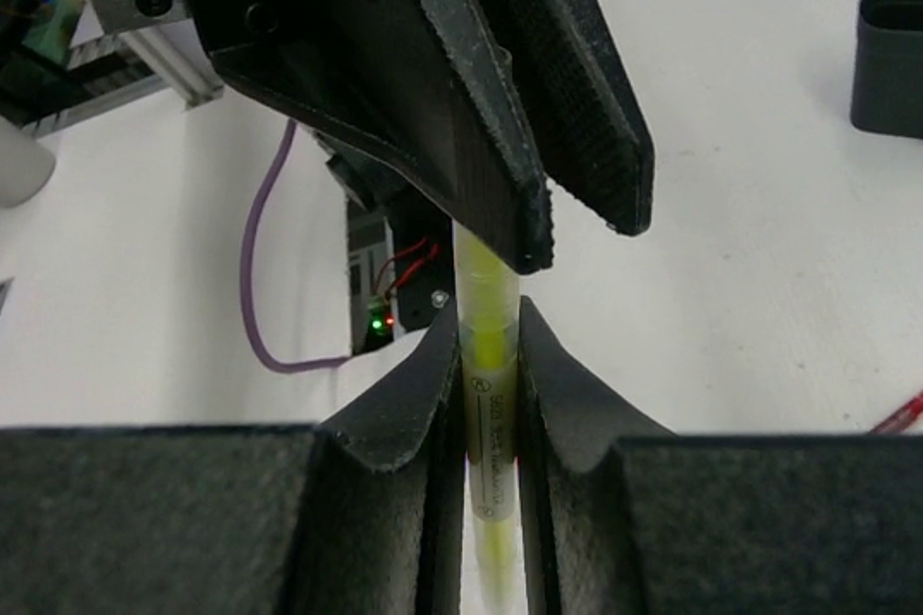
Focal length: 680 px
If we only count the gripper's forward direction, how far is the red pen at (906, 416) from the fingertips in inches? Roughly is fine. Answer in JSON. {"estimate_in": 3}
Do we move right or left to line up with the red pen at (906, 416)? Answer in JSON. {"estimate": "right"}
